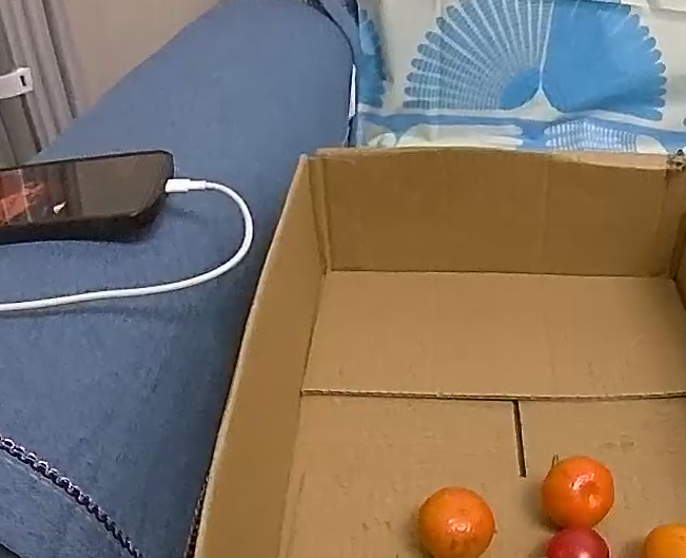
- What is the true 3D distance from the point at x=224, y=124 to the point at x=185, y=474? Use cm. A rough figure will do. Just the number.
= 27
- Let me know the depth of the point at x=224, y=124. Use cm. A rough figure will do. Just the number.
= 56
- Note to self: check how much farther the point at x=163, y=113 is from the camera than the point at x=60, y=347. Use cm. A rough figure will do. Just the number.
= 20
